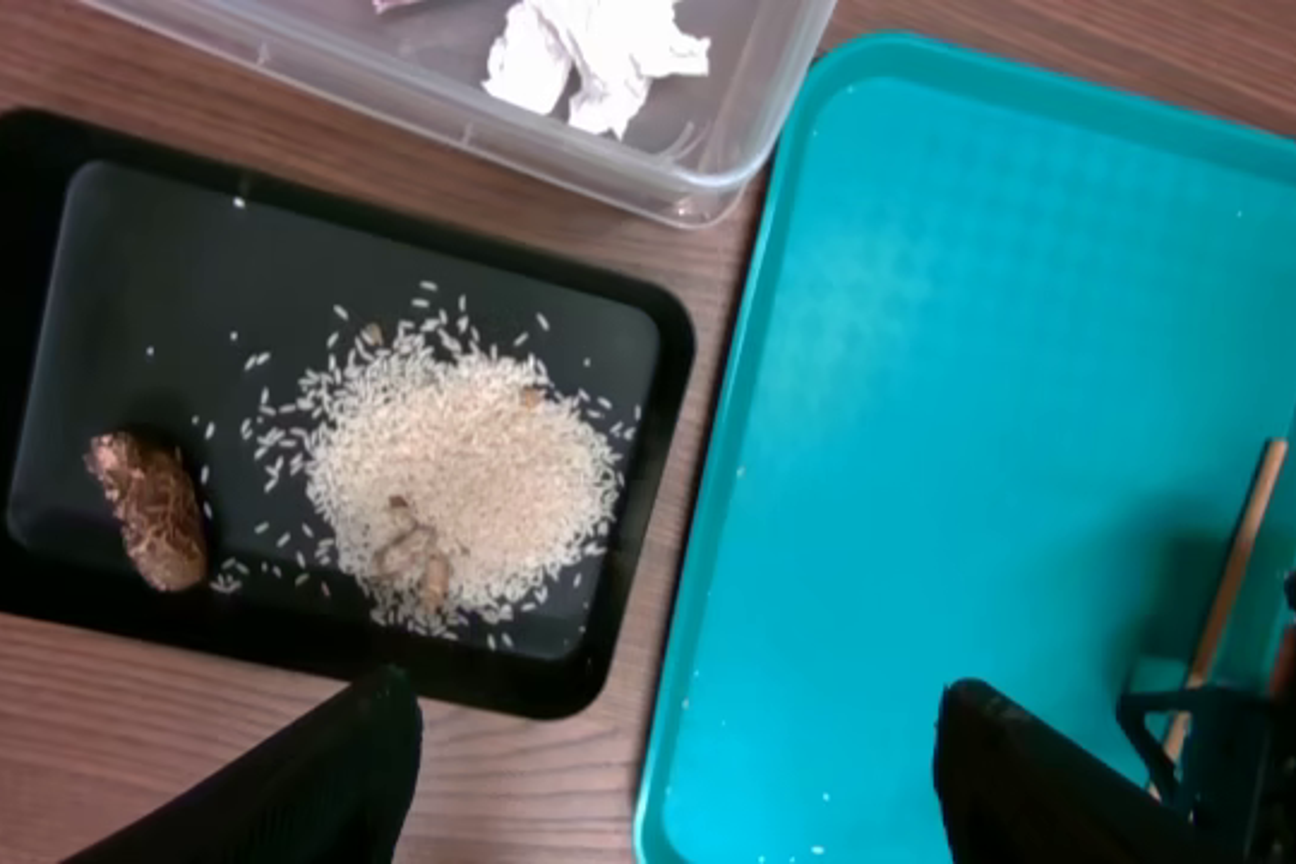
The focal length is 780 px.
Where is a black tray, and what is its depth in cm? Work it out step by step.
Position in the image: (10, 337)
Opposite edges: (246, 659), (339, 198)
Size in the image = √((339 - 246)² + (659 - 198)²) = 470 px
Actual size ≈ 19.8 cm
Distance from the camera = focal length · actual size / size in the image = 780 · 19.8 / 470 = 32.9 cm
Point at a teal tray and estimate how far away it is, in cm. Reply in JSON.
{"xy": [994, 313], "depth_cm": 36.5}
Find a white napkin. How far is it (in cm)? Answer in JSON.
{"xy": [596, 56], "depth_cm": 29.5}
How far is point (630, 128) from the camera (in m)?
0.325
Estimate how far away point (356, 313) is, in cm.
32.8
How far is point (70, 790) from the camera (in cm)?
34.2
